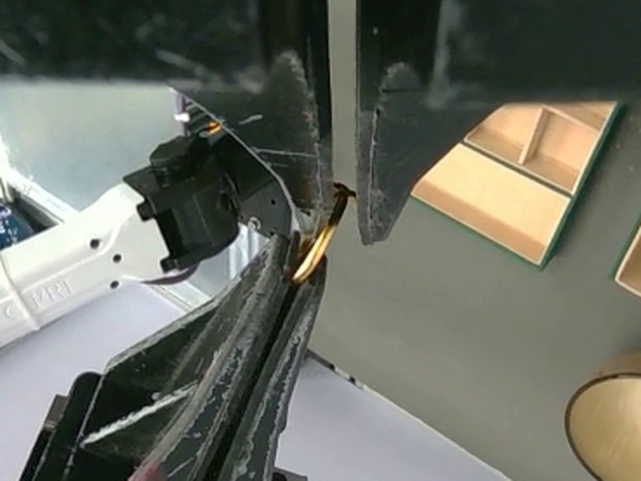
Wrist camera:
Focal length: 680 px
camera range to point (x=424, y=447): 75cm
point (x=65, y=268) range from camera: 50cm
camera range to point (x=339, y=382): 81cm
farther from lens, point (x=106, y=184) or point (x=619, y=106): point (x=106, y=184)
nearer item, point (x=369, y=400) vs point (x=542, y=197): point (x=542, y=197)
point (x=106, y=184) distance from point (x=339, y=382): 37cm
